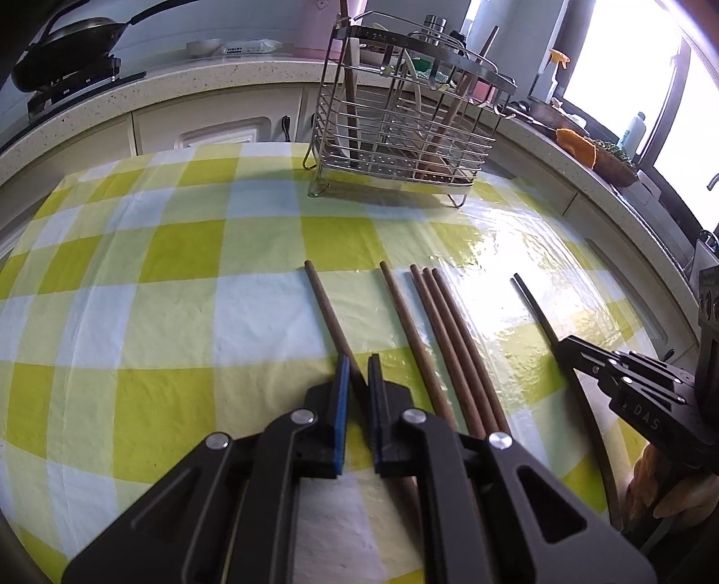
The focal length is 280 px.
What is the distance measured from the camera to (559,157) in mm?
368

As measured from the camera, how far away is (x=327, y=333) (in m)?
0.147

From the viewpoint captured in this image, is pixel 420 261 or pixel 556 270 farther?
pixel 556 270

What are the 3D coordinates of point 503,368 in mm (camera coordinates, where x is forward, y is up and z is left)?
(157, -46, -94)

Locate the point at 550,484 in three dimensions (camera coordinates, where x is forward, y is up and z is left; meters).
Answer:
(0.043, -0.046, -0.047)

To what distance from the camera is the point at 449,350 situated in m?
0.151

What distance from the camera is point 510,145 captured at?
17.58 inches

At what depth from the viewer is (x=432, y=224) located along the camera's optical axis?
241 mm

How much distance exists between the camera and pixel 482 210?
291 mm

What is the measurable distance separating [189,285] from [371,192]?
18.0 cm

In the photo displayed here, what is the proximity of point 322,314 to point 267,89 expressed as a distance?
0.414 metres

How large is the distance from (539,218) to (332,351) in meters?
0.379

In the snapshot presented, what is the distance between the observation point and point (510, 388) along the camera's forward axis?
5.83 inches

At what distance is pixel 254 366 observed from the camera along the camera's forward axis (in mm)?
125

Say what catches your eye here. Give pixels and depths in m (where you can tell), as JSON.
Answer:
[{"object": "kitchen counter", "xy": [224, 85], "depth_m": 0.275}, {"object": "frying pan", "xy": [76, 40]}, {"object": "yellow-and-white checked tablecloth", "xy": [179, 251], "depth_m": 0.158}, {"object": "wire utensil rack", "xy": [404, 130]}]

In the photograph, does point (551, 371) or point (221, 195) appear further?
point (221, 195)

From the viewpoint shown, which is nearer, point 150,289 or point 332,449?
point 332,449

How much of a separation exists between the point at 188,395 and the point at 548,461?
0.673 ft
